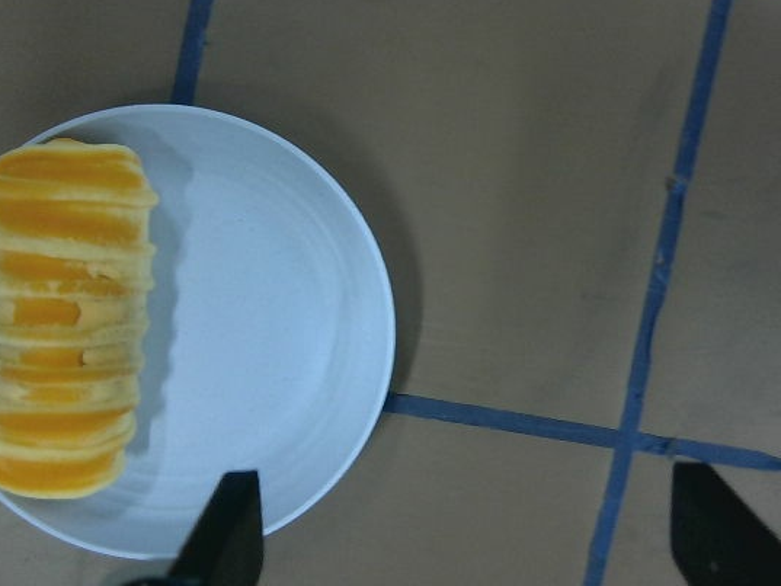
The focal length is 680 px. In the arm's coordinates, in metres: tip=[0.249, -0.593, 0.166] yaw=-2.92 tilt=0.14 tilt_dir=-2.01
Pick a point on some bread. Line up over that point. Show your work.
Bread: at (60, 316)
Going straight down, the gripper lands at: (406, 356)
Gap right in the picture: about -0.140 m
Gap up in the picture: about 0.029 m
Picture right, in the arm's axes = (cos(yaw), sin(yaw)) = (cos(-2.92), sin(-2.92)) = (-0.976, -0.220)
Picture up, in the arm's axes = (-sin(yaw), cos(yaw)) = (0.220, -0.976)
Move = gap right * picture right + gap up * picture up = -0.140 * (-0.976, -0.220) + 0.029 * (0.220, -0.976) = (0.143, 0.002) m
Target = tip + move = (0.249, -0.593) + (0.143, 0.002) = (0.392, -0.591) m
Length of the move = sqrt(0.143^2 + 0.002^2) = 0.143 m
Already lined up (within 0.02 m)? 0.143 >= 0.02, so no
